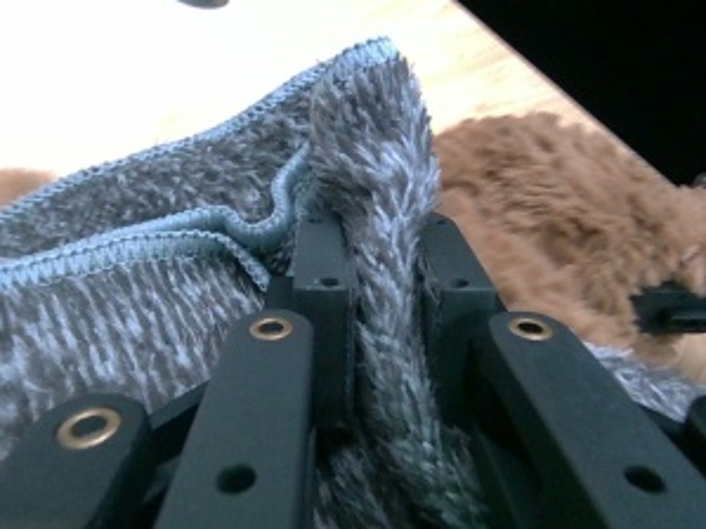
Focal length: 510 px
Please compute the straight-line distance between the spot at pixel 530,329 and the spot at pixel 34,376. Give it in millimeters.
98 millimeters
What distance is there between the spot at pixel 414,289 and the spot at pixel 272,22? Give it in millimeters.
349 millimeters
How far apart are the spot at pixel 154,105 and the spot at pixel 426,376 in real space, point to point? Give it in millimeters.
268 millimeters
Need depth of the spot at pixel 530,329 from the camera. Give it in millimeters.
77 millimeters
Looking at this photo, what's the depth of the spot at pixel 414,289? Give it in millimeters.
92 millimeters
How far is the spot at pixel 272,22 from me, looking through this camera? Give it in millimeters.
379 millimeters
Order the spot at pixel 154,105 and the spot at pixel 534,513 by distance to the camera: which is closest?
The spot at pixel 534,513
